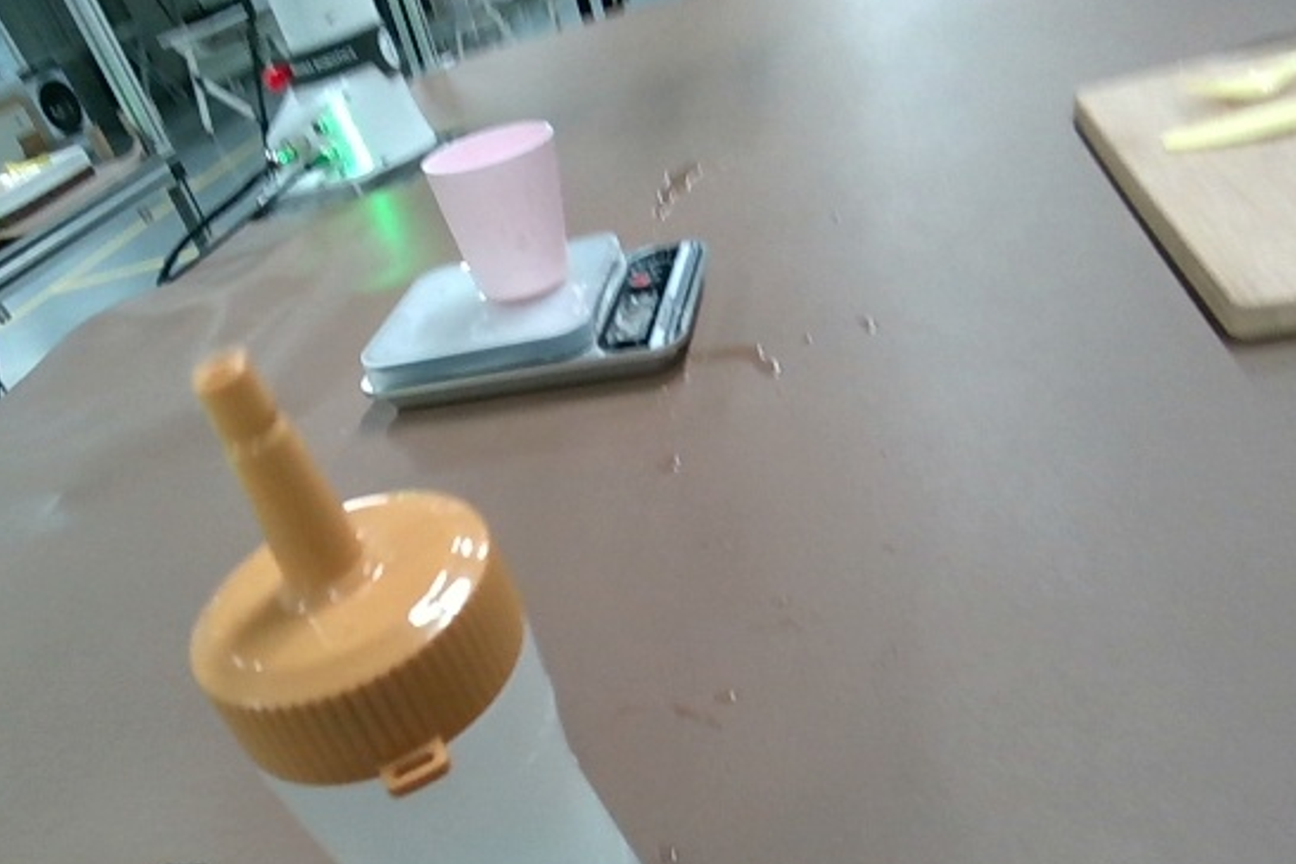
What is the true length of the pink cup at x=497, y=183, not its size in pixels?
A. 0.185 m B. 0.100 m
B. 0.100 m
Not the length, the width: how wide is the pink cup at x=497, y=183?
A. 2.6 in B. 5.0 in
A. 2.6 in
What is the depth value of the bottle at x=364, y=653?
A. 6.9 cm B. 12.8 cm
B. 12.8 cm
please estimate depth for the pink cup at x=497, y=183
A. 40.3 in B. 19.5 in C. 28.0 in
B. 19.5 in
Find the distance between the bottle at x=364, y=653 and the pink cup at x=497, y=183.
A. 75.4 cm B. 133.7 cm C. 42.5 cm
C. 42.5 cm
